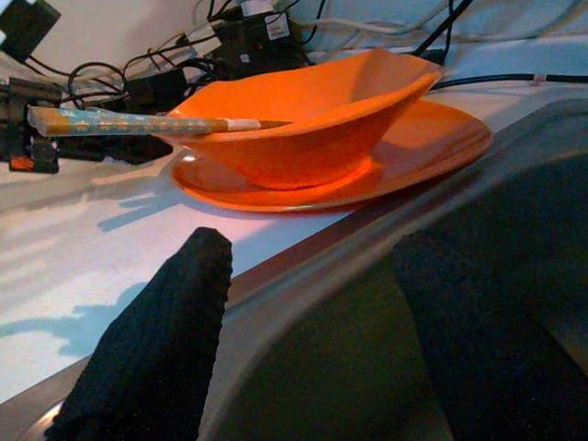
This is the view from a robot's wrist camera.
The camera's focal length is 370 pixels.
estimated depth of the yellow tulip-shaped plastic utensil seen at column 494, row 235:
Yellow tulip-shaped plastic utensil not visible
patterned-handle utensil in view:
YES
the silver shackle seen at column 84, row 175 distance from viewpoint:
Can't see any silver shackle
